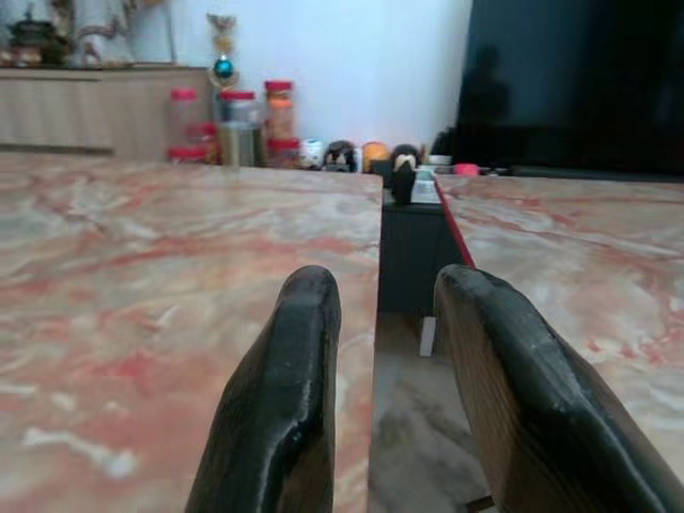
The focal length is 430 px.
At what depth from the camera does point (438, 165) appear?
51.70 inches

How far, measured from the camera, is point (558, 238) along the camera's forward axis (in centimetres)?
50.3

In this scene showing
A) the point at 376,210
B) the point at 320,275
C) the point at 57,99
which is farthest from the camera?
the point at 57,99

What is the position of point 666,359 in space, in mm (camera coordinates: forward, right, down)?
(294, 224, 73)

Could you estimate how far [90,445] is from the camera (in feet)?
0.732

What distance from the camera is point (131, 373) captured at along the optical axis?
0.899 feet

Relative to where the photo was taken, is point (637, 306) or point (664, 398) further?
point (637, 306)

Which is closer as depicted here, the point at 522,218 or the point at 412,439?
the point at 522,218

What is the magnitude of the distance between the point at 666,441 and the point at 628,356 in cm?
7.8

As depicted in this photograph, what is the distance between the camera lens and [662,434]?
234mm

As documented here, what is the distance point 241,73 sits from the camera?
1.383m

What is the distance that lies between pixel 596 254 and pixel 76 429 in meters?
0.484

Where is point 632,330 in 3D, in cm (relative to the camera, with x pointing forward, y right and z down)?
(32.6, 22.3, 5.9)

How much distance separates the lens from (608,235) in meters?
0.513

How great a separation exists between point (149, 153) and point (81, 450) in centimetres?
99.2

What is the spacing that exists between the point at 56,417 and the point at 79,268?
203mm

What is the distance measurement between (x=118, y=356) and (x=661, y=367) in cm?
36.3

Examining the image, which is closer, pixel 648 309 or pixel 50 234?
pixel 648 309

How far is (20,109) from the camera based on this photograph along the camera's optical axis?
3.050ft

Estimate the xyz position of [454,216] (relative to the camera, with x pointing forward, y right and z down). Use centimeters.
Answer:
(58.0, 15.5, -5.0)

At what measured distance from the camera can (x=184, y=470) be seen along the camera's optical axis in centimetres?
21.0

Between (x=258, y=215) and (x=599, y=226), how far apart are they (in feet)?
1.431

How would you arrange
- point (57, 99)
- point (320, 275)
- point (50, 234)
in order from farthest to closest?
point (57, 99) > point (50, 234) > point (320, 275)
